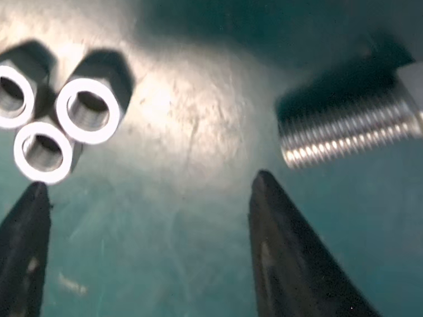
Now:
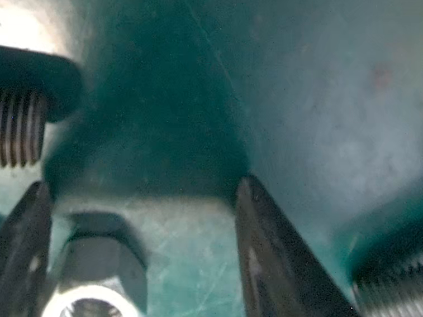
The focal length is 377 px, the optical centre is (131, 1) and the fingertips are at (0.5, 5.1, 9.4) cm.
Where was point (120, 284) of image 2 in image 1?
[109, 84]
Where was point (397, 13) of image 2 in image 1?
out of view
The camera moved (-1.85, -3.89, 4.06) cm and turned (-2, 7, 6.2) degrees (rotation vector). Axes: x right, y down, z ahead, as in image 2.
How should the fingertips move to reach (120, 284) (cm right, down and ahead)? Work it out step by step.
Match in image 1: (109, 84)
Lens distortion: small
Corrected for the turn = (109, 84) rotated by (2, -7, -6.2) degrees = (71, 76)
Shift in y = 76 - 284 = -208 px
Pixels from centre = 76 - 1 = 75 px
Depth = (focal length * move down - pixels from centre * move ahead) / shift = (377 * (-3.89) - 75 * 4.06) / (-208) = (-1466.53 - 304.5) / (-208) = -1771.03 / (-208) = 8.5 cm
Right of the camera: about -0.2 cm
Down from the camera: about 6.0 cm
Offset = (right, down, depth) - fingertips = (-0.2, 6.0, 8.5) - (0.5, 5.1, 9.4) = (-0.7, 0.9, -0.9) cm
Would the fingertips close on that exact spot? yes
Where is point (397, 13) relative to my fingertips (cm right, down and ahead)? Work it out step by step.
Match in image 1: out of view, so can't triangulate
Depth by eye: about 8.2 cm
Right of the camera = (x - centre x) * depth / focal length = (397 - 131) * 8.2 / 377 = 5.8 cm
Down from the camera = (y - centre y) * depth / focal length = (13 - 1) * 8.2 / 377 = 0.3 cm
Offset = (right, down, depth) - fingertips = (5.8, 0.3, 8.2) - (0.5, 5.1, 9.4) = (5.3, -4.8, -1.2) cm
Would the fingertips close on that exact spot? no
